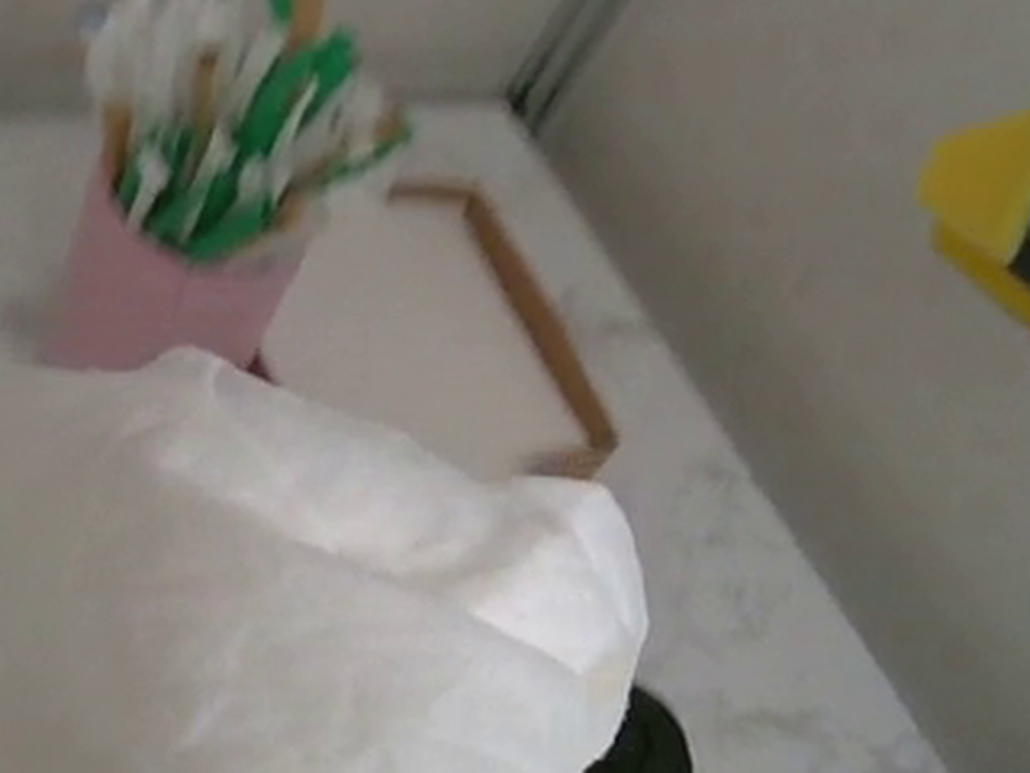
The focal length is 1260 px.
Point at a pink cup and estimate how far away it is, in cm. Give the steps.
Pixel: (136, 301)
Endpoints: (65, 269), (266, 327)
Size in the image = √((266 − 65)² + (327 − 269)²) = 209 px
Physical size ≈ 9.9 cm
Depth = focal length × physical size / size in the image = 1260 × 9.9 / 209 = 59.7 cm
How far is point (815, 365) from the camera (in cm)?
89.1
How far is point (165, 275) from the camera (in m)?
0.547
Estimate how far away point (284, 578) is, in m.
0.079
